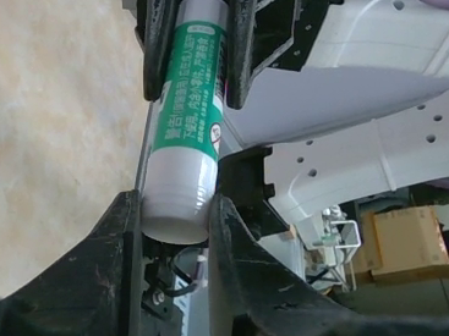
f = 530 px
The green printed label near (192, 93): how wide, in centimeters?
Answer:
1.7 centimeters.
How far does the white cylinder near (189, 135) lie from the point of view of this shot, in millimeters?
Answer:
144 millimeters.
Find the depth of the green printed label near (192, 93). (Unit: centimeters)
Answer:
15.2 centimeters.
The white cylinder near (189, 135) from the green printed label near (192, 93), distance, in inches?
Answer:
0.6 inches.
